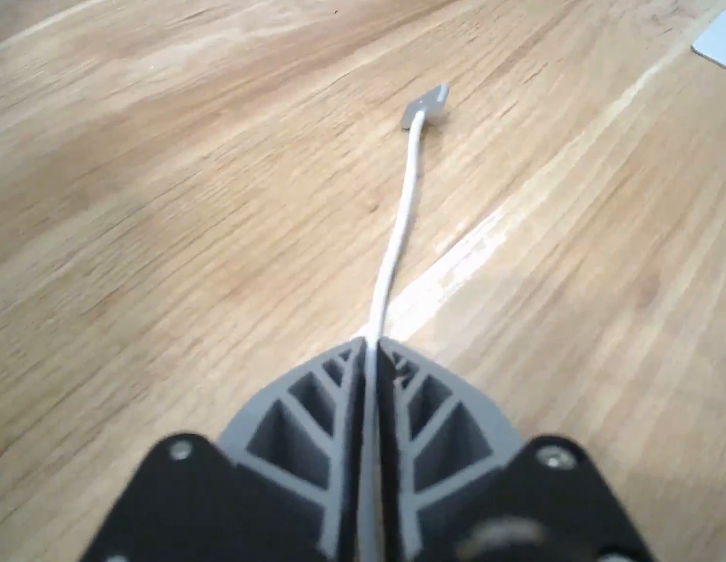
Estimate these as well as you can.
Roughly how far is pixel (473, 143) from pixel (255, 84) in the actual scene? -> 3.7 inches.
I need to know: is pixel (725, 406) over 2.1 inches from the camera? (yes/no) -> Yes.
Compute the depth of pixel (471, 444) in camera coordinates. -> 3.3 inches.
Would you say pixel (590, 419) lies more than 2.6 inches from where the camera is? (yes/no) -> Yes.
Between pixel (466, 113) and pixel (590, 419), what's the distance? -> 4.7 inches.
